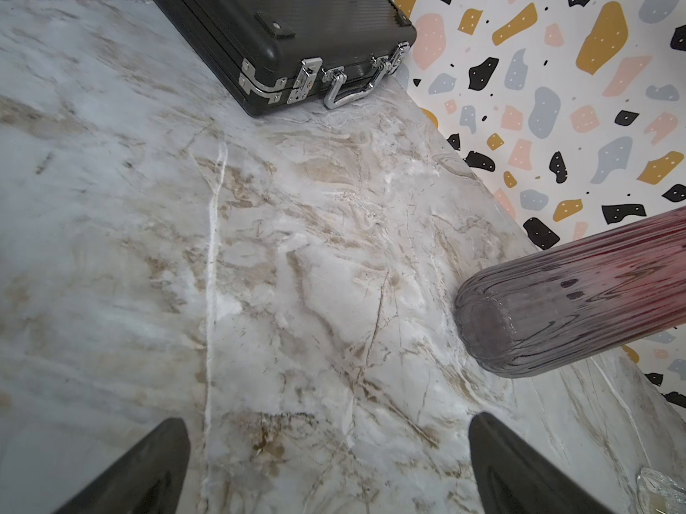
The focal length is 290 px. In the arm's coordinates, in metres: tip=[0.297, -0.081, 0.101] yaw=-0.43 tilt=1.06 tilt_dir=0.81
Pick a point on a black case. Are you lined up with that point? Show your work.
Black case: at (284, 45)
Where the gripper would land, going straight down: (245, 432)
Error right in the image ~ -0.020 m (measured in the arm's xy plane; from this camera angle, the point appears right of the landing spot)
Error up in the image ~ 0.255 m
Image right, in the arm's axes = (cos(yaw), sin(yaw)) = (cos(-0.43), sin(-0.43)) = (0.909, -0.417)
Image up, in the arm's axes = (-sin(yaw), cos(yaw)) = (0.417, 0.909)
Move = error right * image right + error up * image up = -0.020 * (0.909, -0.417) + 0.255 * (0.417, 0.909) = (0.088, 0.240) m
Target = tip + move = (0.297, -0.081) + (0.088, 0.240) = (0.385, 0.159) m
Length of the move = sqrt(0.088**2 + 0.240**2) = 0.256 m
Lined up (within 0.02 m)? 0.256 >= 0.02, so no
